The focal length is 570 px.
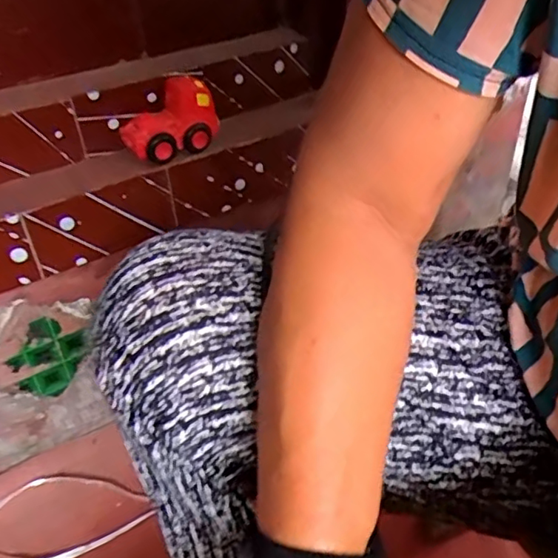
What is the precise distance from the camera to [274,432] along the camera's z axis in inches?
10.53

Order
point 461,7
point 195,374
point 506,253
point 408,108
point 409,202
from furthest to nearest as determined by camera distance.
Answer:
point 506,253
point 195,374
point 409,202
point 408,108
point 461,7

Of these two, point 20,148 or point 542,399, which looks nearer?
point 542,399

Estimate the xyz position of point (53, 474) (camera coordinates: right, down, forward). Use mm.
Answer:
(-291, 253, 738)

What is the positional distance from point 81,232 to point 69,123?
112 mm

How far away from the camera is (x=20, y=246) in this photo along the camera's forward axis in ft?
1.761

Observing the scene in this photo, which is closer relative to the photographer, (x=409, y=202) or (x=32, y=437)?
(x=409, y=202)

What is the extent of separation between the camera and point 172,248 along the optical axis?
34.3 centimetres

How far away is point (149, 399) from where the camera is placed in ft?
1.053

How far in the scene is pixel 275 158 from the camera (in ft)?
2.218

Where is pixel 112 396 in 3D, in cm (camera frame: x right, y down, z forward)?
(-9.8, 6.9, 33.6)

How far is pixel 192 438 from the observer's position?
12.61 inches

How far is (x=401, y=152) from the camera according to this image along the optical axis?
0.849 ft

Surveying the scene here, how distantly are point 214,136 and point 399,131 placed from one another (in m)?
0.394

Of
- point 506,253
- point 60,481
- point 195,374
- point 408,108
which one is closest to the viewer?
point 408,108

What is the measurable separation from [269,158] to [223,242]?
1.116 feet

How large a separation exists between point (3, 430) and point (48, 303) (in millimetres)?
183

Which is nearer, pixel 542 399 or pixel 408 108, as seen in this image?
pixel 408 108

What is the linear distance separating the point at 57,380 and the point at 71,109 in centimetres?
34.8

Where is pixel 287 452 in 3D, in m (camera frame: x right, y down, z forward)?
(0.004, 0.078, 0.257)

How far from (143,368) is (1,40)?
419 mm

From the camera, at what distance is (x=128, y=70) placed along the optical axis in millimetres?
623

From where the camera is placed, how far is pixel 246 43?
0.691m
